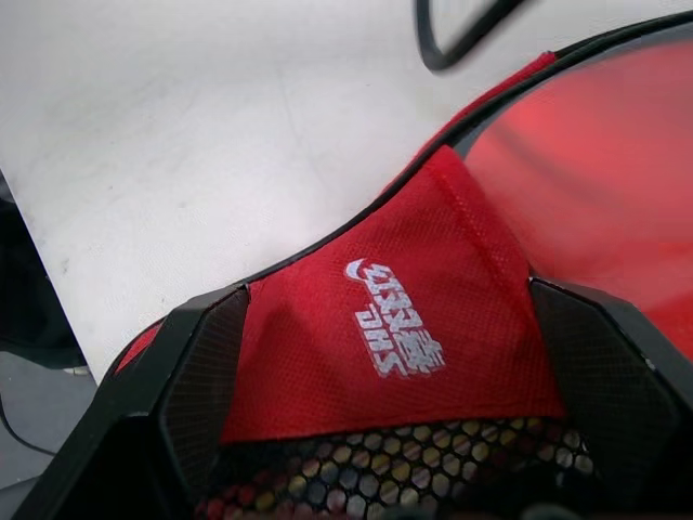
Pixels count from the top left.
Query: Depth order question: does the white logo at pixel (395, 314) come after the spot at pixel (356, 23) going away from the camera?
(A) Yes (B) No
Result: B
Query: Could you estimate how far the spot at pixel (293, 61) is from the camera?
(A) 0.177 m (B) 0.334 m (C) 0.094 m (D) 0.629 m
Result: A
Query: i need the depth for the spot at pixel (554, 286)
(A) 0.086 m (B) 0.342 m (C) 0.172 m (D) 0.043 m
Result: A
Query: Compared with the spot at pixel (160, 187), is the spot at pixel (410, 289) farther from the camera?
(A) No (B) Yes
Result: A
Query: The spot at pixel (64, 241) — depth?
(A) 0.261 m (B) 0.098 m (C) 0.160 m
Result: C
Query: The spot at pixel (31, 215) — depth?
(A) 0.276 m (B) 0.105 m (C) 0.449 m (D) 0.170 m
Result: D
